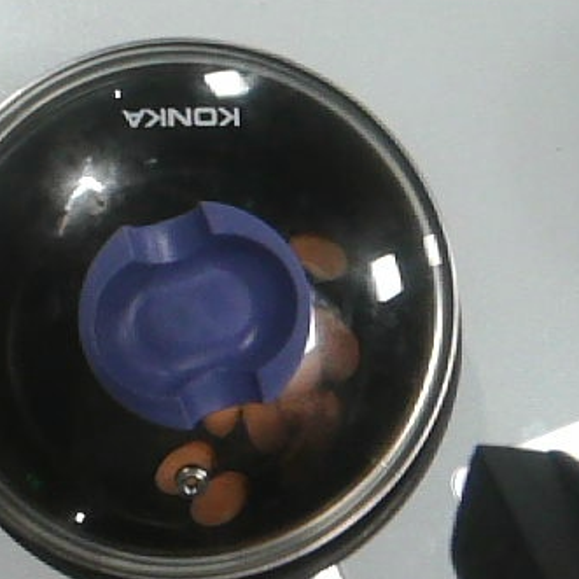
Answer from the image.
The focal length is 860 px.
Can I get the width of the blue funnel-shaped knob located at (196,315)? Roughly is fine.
Roughly 6 cm
